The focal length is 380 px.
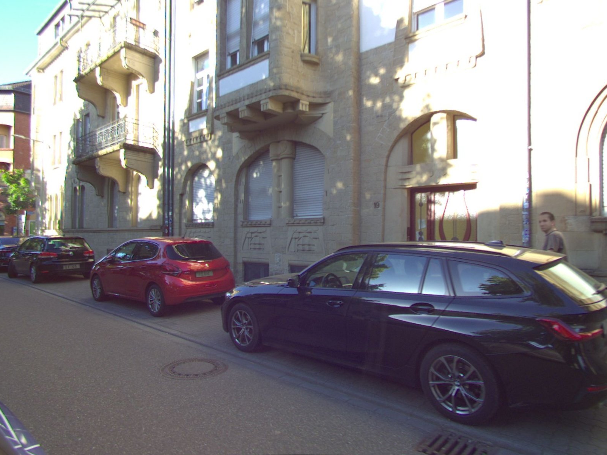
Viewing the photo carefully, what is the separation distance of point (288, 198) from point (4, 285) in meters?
9.56

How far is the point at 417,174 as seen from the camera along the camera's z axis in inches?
302

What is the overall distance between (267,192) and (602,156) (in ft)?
23.7

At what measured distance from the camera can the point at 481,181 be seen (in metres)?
6.93

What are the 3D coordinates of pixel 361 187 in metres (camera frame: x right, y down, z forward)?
(1.30, -0.86, 8.40)

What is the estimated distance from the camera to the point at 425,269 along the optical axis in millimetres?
3670

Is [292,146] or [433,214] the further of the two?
[292,146]

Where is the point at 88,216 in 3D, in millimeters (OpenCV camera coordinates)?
(-10177, -525, 17908)

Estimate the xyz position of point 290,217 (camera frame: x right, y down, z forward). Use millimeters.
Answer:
(-320, -258, 9636)

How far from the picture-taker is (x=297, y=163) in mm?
9631

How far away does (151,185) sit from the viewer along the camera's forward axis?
1389 cm

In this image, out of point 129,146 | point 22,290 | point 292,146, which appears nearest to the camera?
point 292,146

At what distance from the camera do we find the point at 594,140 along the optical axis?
19.0 ft

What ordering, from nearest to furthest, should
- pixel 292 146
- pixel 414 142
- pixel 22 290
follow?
1. pixel 414 142
2. pixel 292 146
3. pixel 22 290

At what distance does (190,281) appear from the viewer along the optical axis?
278 inches

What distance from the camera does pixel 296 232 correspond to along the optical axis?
9334 millimetres

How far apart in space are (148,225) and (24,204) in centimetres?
2588

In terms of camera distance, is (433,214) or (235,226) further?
(235,226)

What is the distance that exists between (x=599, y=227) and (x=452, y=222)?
2.41m

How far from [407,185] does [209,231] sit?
683 cm

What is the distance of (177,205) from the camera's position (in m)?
13.4

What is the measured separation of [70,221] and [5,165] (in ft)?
82.6

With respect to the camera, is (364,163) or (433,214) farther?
(364,163)
